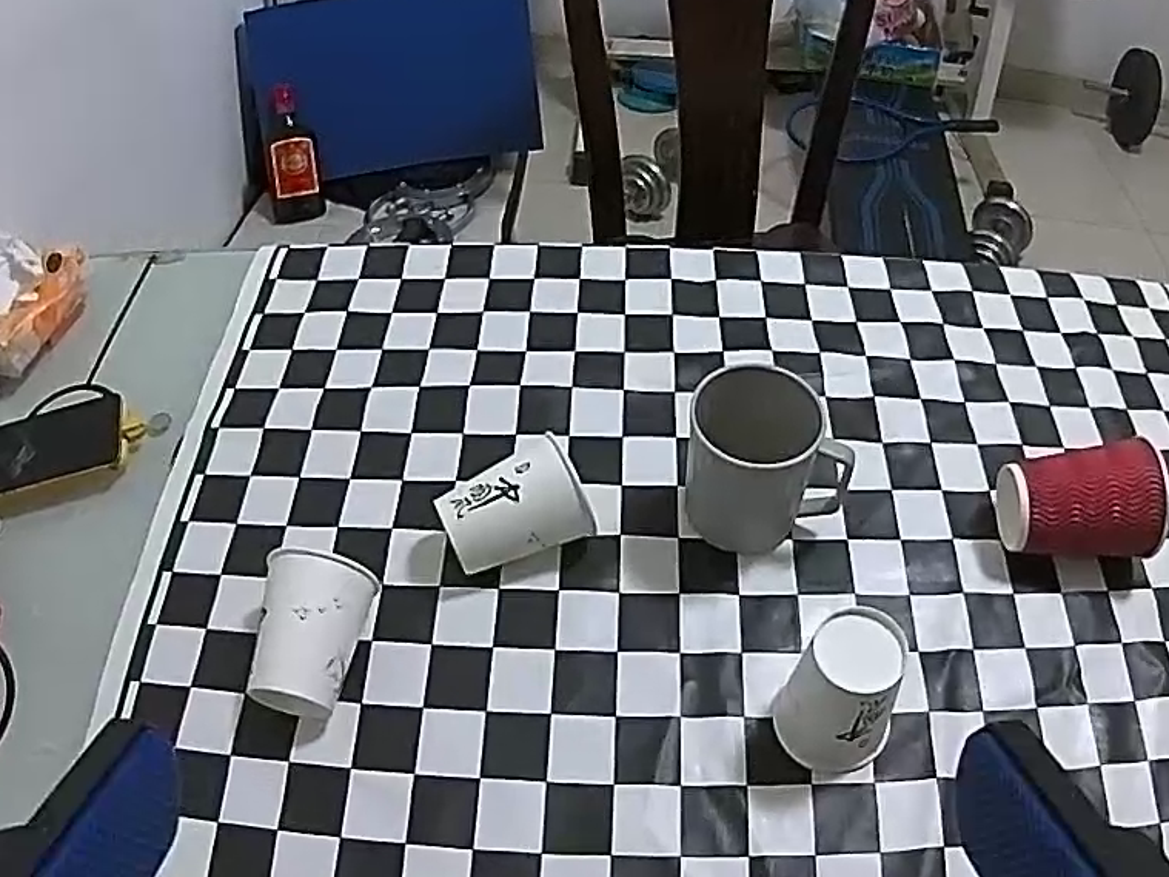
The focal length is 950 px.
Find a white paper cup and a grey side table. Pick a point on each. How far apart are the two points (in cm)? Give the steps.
White paper cup: pixel (308, 632), depth ≈ 52.4 cm
Grey side table: pixel (45, 608), depth ≈ 60.5 cm
Offset in the image plane ≈ 22.8 cm
Depth offset = 60.5 - 52.4 = 8.1 cm
Distance = sqrt(offset in the image plane^2 + depth offset^2) = sqrt(22.8^2 + 8.1^2) = 24.2 cm
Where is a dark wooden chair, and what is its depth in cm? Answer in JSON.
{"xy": [716, 53], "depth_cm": 114.8}
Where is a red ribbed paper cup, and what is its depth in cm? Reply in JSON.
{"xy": [1083, 495], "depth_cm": 55.5}
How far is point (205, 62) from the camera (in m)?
1.186
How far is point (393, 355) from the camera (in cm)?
74.5
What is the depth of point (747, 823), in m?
0.498
